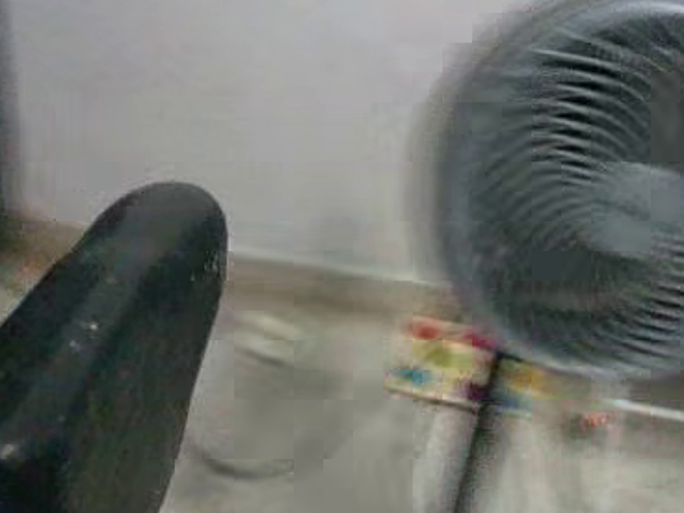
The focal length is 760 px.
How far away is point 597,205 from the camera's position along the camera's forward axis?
463 millimetres

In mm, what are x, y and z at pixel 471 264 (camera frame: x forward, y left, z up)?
(480, -82, -5)

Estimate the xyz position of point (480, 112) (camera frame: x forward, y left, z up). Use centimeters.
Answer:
(44.5, -8.3, 8.6)

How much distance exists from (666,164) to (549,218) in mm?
80

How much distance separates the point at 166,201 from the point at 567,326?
456 millimetres

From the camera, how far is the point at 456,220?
0.467m

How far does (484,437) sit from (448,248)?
30.5 cm

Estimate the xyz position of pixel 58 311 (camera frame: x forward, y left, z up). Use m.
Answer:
(0.069, 0.024, -0.005)

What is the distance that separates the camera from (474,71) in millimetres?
468

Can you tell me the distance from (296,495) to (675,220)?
0.702 meters

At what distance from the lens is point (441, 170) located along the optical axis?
46.7cm

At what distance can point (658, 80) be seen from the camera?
438 millimetres

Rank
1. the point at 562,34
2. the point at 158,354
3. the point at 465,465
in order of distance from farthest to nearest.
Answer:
1. the point at 465,465
2. the point at 562,34
3. the point at 158,354

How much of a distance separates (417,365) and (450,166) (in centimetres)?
82.2

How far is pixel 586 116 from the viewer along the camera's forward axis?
44.5 centimetres

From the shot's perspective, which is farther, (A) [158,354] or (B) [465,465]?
(B) [465,465]

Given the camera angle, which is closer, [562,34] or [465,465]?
[562,34]

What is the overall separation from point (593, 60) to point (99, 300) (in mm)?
418

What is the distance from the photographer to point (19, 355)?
0.064 m

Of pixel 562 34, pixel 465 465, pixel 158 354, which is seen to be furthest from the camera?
pixel 465 465

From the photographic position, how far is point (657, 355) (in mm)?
507

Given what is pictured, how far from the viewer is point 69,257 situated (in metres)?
0.077
